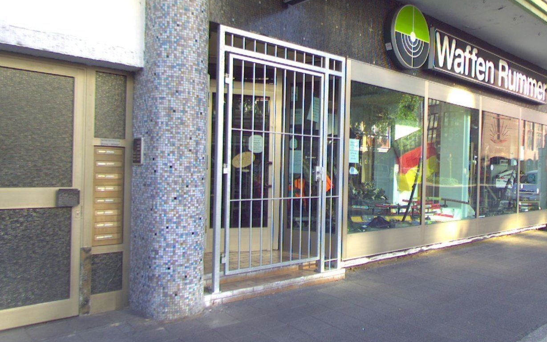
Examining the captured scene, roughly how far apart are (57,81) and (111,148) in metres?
0.71

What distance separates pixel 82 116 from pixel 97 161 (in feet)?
1.35

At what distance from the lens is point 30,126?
12.9 ft

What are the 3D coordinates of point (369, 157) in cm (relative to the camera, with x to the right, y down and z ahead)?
(176, -24, 790)

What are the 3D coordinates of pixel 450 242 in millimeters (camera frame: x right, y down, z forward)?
(2960, 1144, 7104)

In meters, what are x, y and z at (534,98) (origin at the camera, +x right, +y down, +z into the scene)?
(5.59, -1.50, 8.91)

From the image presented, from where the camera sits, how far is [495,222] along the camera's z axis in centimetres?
799

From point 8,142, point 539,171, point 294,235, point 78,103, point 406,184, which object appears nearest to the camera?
point 8,142

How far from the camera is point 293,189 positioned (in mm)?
5745

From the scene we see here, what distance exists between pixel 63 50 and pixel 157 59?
73 cm

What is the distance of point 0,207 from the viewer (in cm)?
381

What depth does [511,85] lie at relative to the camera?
786 cm

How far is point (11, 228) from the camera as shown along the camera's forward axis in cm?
390

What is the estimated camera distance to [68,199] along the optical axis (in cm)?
407

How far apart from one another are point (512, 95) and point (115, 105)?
7.55 m

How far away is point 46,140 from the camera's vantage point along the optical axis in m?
3.99

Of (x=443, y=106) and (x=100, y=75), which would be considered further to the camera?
(x=443, y=106)

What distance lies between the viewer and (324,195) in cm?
528

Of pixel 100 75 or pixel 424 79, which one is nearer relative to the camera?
pixel 100 75

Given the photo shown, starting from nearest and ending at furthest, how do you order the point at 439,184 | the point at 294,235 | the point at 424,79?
the point at 294,235, the point at 424,79, the point at 439,184

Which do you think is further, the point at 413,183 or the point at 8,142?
the point at 413,183

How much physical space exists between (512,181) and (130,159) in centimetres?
876

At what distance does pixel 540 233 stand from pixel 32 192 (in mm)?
9546
